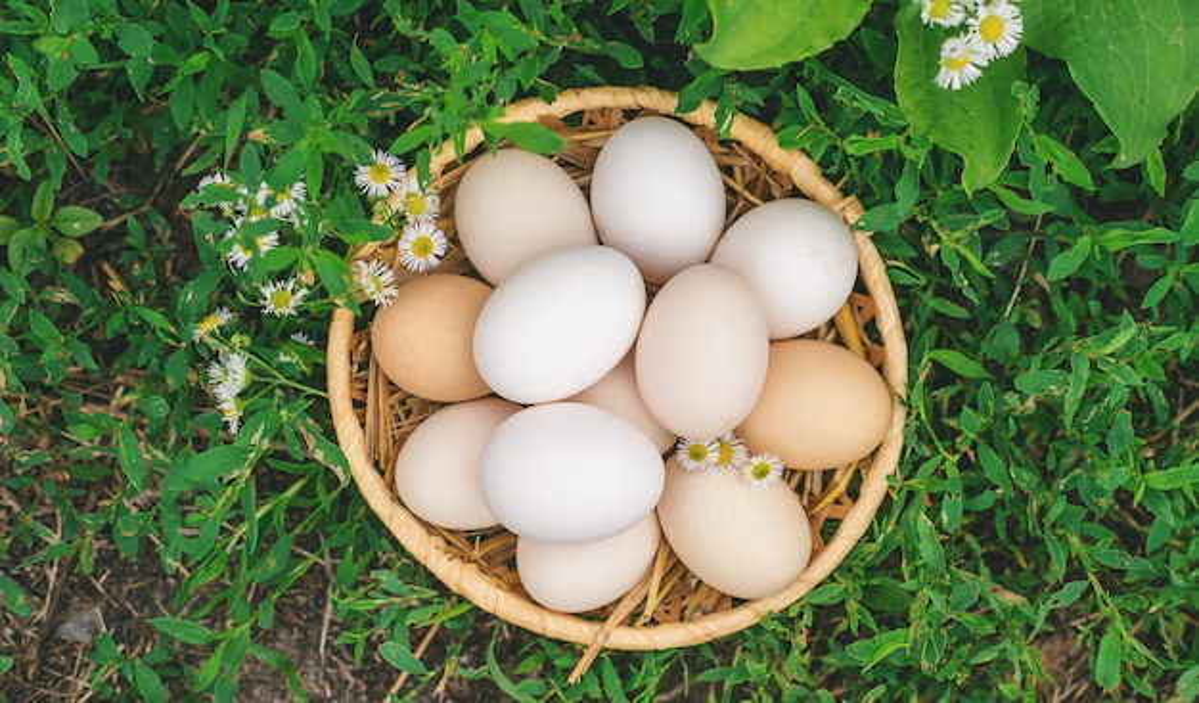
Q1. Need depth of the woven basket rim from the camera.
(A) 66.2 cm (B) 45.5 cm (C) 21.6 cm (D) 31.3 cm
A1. A

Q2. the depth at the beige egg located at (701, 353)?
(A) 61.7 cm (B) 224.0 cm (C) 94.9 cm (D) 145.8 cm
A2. A

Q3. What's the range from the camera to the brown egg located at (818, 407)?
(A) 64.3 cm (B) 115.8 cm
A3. A

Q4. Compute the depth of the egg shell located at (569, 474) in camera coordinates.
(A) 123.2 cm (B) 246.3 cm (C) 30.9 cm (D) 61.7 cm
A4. D

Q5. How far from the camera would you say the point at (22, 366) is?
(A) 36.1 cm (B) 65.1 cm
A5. B

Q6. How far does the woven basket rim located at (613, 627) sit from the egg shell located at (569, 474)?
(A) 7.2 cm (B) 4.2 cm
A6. A

